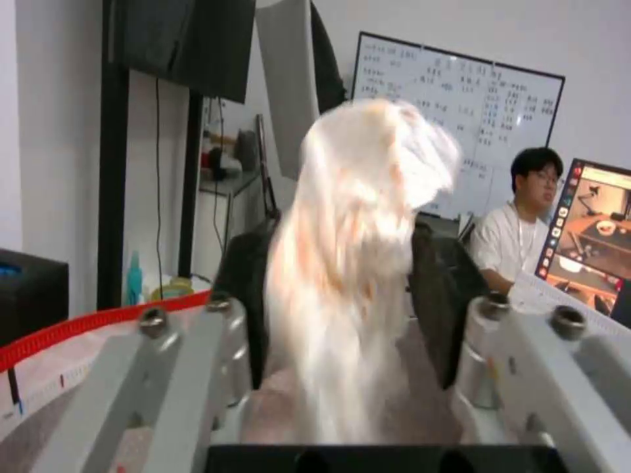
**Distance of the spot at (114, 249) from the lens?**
Close to 0.801 m.

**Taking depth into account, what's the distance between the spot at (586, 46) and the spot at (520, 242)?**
It's about 1.652 m.

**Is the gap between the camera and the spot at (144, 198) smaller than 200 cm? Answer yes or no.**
Yes.

